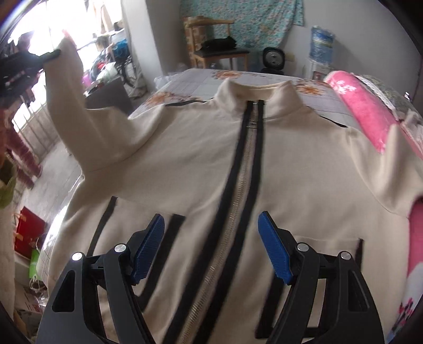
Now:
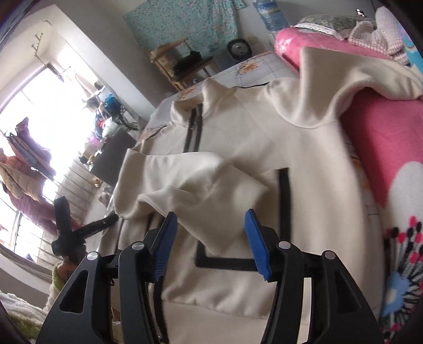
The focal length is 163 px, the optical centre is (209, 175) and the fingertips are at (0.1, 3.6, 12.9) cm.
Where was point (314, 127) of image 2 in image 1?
[391, 212]
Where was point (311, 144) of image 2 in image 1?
[384, 226]
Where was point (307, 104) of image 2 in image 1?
[387, 182]
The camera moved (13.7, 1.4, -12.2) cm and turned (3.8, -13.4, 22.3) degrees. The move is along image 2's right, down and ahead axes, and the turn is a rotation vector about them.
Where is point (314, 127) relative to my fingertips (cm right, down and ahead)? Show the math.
In image 1: (391, 212)
Lens distortion: too large to triangulate
Depth by eye: about 17.0 cm
Right of the camera: about 13.3 cm
Down from the camera: about -6.0 cm
Offset = (right, down, depth) - fingertips = (13.3, -6.0, 17.0) - (0.1, 3.6, 12.9) = (13.2, -9.6, 4.1) cm
Would closing now pinch that exact spot? no
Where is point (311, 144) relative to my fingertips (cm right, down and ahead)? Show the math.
In image 1: (384, 226)
Lens distortion: too large to triangulate
Depth by eye: about 17.3 cm
Right of the camera: about 12.7 cm
Down from the camera: about -3.9 cm
Offset = (right, down, depth) - fingertips = (12.7, -3.9, 17.3) - (0.1, 3.6, 12.9) = (12.6, -7.5, 4.4) cm
Would closing now pinch that exact spot? no
